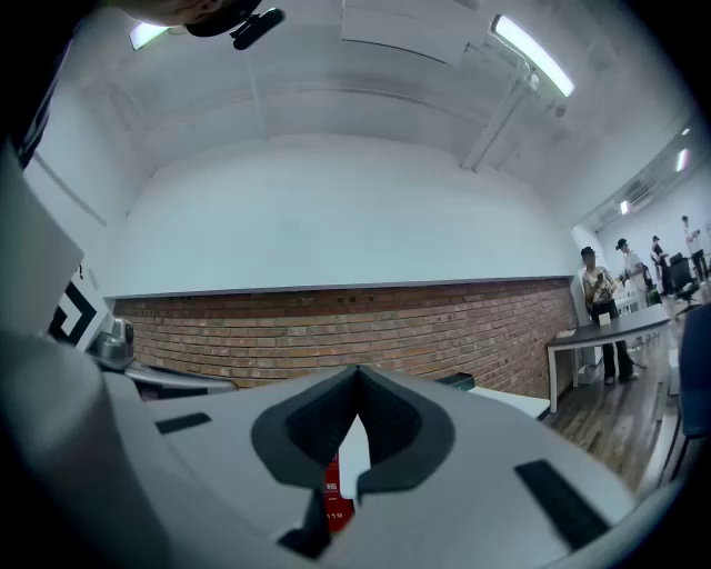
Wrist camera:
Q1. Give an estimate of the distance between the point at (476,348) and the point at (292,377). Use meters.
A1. Roughly 1.240 m

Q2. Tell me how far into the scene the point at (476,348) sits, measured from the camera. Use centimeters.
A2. Roughly 102.2 cm

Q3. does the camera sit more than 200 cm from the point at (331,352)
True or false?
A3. False

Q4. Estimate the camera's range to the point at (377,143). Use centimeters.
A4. Roughly 150.4 cm

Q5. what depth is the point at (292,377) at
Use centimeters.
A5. Roughly 85.6 cm

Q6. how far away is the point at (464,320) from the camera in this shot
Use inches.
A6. Roughly 42.7 in

